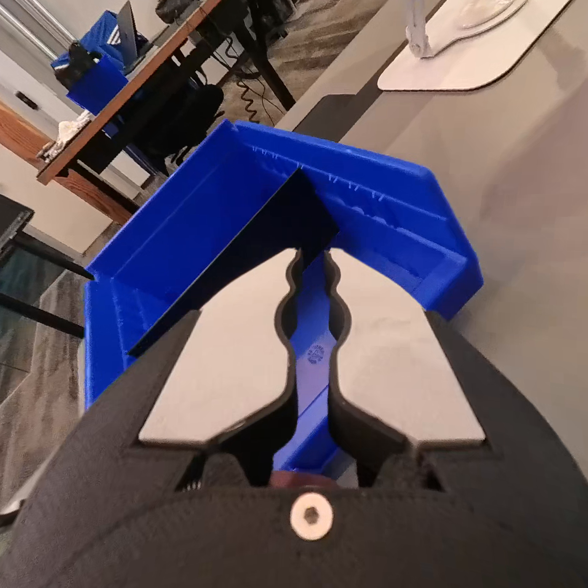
[INFO] point <385, 308>-point <586, 141> closer to camera: Point <385, 308>
[INFO] distance camera to point <575, 404>: 15.3 cm
[INFO] depth reading for point <446, 396>: 7.0 cm
[INFO] range to the base plate at <528, 10>: 30.4 cm
[INFO] depth margin point <356, 12> over point <327, 457>: 260.0 cm
[INFO] point <533, 210> depth: 21.0 cm
